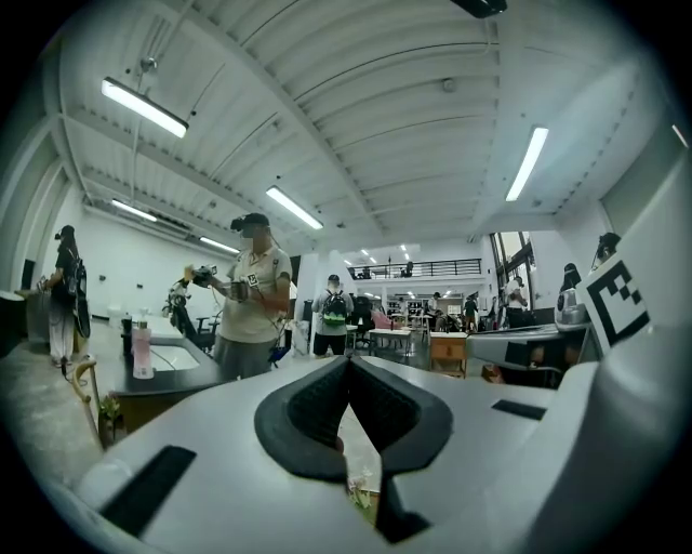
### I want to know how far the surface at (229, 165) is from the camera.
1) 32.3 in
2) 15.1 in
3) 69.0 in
3)

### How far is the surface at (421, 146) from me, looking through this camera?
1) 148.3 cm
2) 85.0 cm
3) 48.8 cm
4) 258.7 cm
1)

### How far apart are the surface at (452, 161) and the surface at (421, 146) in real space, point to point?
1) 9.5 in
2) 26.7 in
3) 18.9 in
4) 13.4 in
3)

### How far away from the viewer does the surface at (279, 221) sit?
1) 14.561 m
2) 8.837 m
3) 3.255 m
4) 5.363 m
3)

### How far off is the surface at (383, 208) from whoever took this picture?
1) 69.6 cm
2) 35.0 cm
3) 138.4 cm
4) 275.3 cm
4)

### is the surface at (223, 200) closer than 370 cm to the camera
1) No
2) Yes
2)

